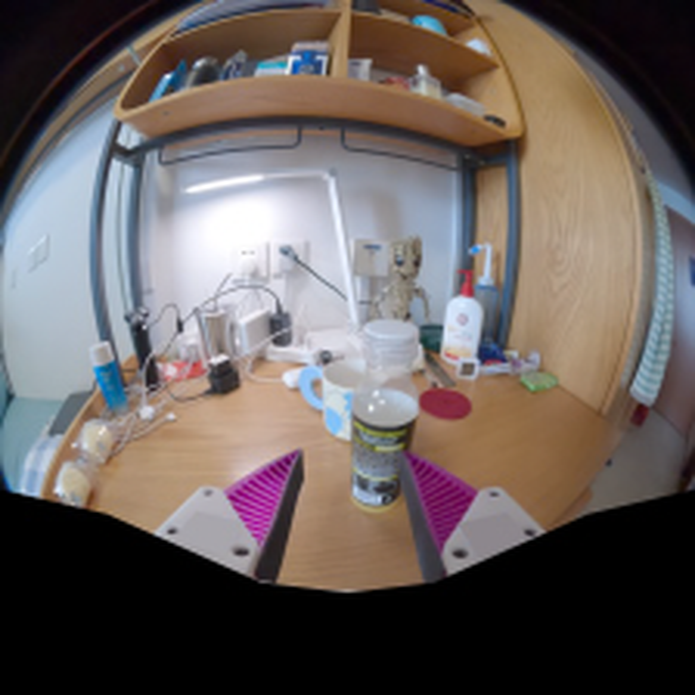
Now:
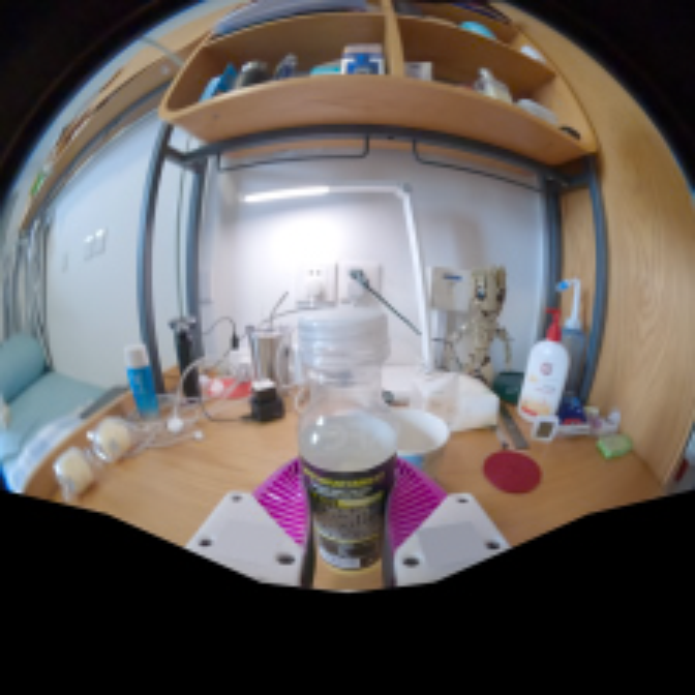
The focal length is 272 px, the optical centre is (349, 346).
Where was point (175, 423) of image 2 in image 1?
[146, 411]
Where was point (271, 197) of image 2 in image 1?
[205, 184]
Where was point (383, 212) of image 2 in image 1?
[310, 194]
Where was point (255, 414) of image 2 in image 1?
[216, 387]
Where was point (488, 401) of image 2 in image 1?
[415, 350]
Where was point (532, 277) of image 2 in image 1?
[445, 243]
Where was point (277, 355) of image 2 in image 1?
[226, 331]
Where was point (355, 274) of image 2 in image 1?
[285, 251]
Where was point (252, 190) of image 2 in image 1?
[191, 181]
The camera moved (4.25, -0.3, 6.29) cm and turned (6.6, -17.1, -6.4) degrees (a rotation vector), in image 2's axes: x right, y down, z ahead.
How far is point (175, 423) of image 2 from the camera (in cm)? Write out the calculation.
Match in image 1: (146, 411)
Lens distortion: too large to triangulate
Depth ≈ 34.9 cm
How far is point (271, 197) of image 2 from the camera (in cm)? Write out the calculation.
Match in image 1: (205, 184)
Lens distortion: too large to triangulate
Depth ≈ 52.0 cm
